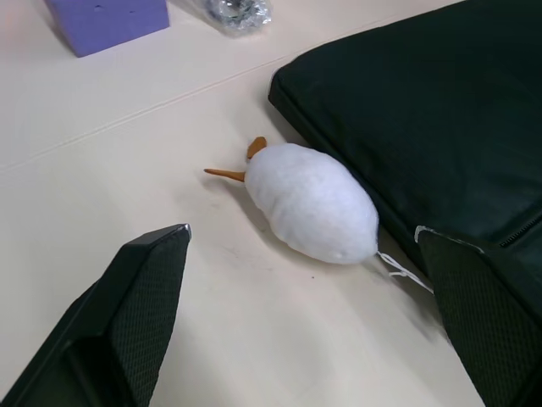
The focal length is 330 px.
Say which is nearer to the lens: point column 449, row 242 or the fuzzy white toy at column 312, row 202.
Point column 449, row 242.
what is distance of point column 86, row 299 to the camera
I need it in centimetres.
Roughly 6.4 cm.
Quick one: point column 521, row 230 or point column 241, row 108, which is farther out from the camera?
Point column 241, row 108.
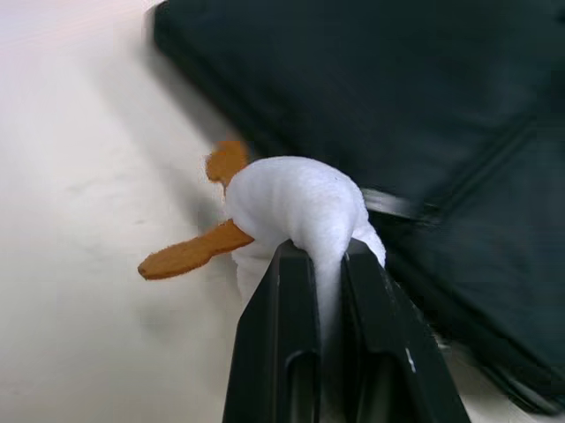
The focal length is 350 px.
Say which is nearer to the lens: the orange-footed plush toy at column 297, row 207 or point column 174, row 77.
The orange-footed plush toy at column 297, row 207.
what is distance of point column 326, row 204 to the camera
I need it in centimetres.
Roughly 8.1 cm.
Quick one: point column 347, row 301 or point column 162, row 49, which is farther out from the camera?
Point column 162, row 49.
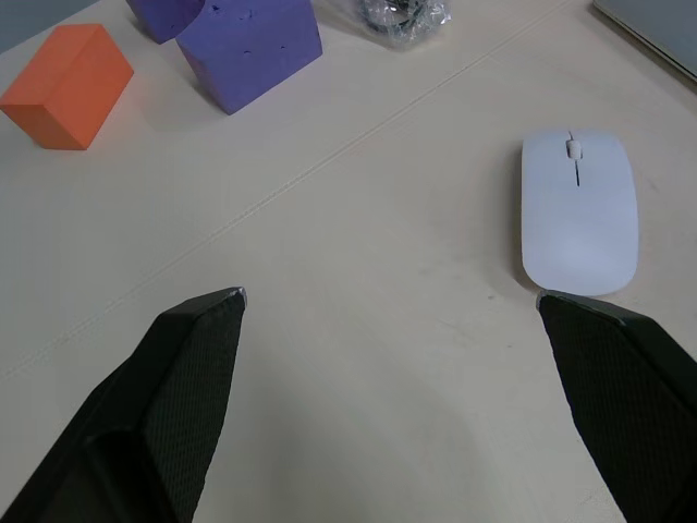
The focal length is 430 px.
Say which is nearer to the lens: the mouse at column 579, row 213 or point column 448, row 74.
The mouse at column 579, row 213.
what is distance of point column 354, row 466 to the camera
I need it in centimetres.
Roughly 19.5 cm.
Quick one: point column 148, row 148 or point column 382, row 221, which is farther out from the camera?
Point column 148, row 148.
